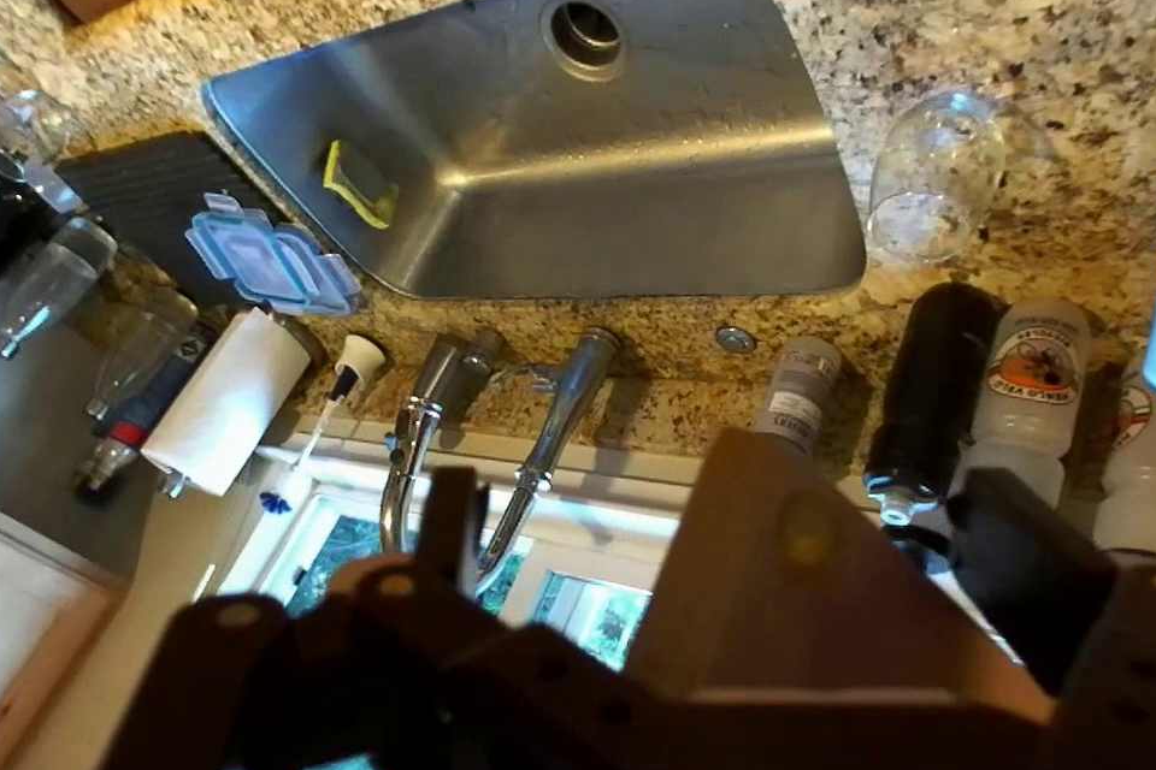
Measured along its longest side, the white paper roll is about 0.3 metres.
